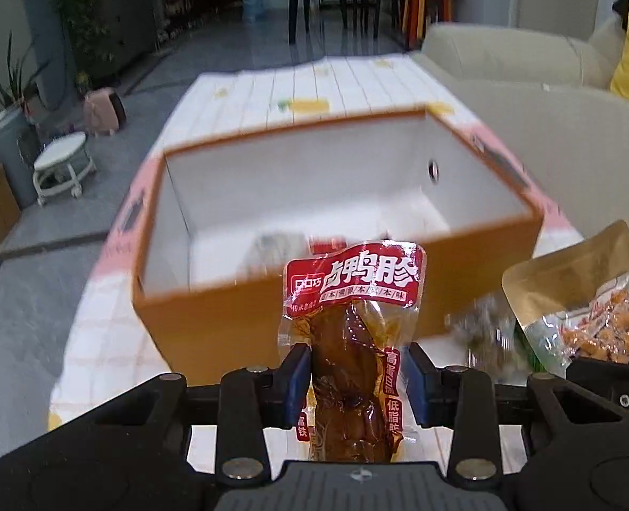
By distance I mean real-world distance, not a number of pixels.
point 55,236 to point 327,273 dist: 140.0 cm
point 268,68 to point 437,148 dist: 240.7 cm
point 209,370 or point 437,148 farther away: point 437,148
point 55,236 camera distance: 120.5 cm
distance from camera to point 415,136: 43.1 cm
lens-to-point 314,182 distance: 44.8 cm
